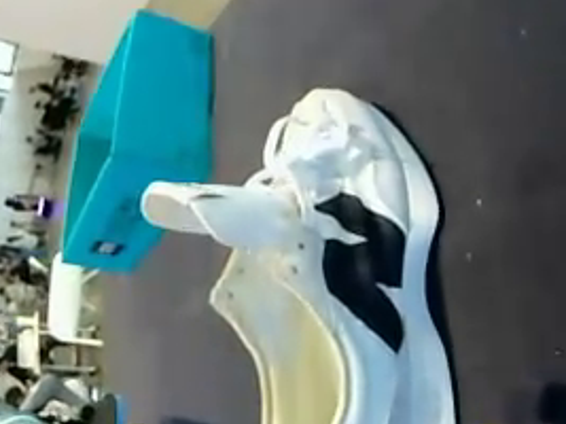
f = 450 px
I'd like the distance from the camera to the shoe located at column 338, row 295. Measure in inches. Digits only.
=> 9.0
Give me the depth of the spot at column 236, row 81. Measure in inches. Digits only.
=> 23.2
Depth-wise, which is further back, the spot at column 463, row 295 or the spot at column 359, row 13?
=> spot at column 359, row 13
